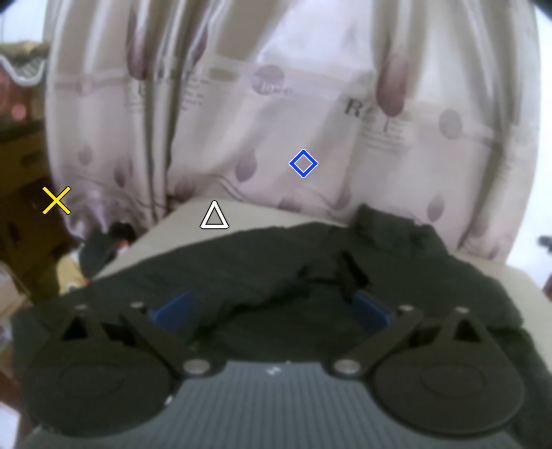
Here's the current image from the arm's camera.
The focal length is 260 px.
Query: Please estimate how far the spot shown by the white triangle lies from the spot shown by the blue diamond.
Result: roughly 24.5 cm
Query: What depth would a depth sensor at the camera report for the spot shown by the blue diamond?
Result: I'd estimate 60.6 cm.
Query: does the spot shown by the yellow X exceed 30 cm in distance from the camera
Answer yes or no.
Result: yes
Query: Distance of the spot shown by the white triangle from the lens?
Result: It's about 59.1 cm away.
